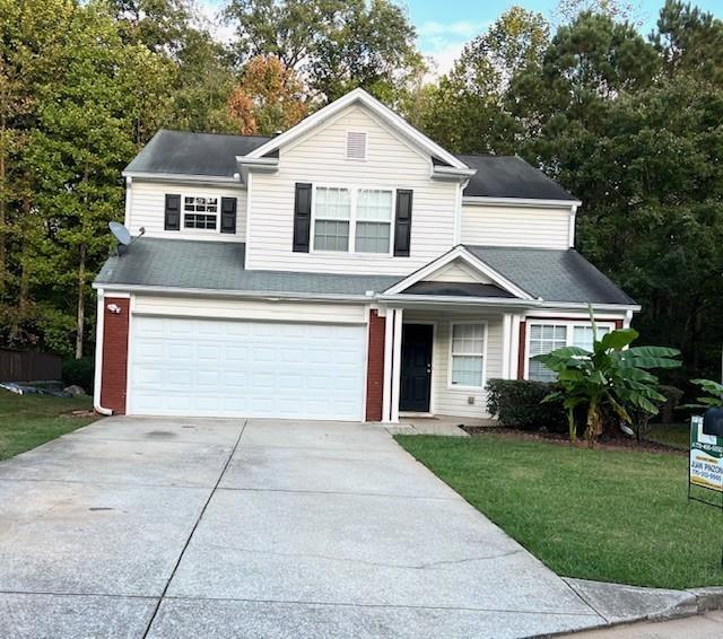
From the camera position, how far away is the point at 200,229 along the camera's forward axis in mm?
17688

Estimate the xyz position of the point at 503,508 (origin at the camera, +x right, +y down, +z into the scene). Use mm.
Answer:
(1430, 1909, 7246)

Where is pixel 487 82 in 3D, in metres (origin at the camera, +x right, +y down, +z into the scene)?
(5.71, -10.72, 32.53)

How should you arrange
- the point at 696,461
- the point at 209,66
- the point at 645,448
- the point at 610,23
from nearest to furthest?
the point at 696,461
the point at 645,448
the point at 610,23
the point at 209,66

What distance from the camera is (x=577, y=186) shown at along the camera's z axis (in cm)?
2491

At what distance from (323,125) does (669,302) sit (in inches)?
544

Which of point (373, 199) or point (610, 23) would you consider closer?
point (373, 199)

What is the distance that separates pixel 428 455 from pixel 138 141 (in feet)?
68.7

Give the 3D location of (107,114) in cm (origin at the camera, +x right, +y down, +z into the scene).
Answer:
(-883, -714, 2502)

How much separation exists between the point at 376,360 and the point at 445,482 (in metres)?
6.75

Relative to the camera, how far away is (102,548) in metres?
5.28

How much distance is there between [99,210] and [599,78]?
19.0m

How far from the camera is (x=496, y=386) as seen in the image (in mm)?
14469

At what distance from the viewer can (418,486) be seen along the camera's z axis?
8.47 m

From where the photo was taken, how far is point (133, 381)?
14.9 meters

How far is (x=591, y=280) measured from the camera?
16812 mm

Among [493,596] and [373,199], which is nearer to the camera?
[493,596]

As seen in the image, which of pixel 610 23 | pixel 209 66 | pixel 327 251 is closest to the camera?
pixel 327 251

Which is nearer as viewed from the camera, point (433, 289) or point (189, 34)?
point (433, 289)

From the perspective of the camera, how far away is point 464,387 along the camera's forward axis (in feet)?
53.6

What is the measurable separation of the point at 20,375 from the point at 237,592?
68.6 feet

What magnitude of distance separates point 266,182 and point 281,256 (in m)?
1.72

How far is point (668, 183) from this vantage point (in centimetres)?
2256
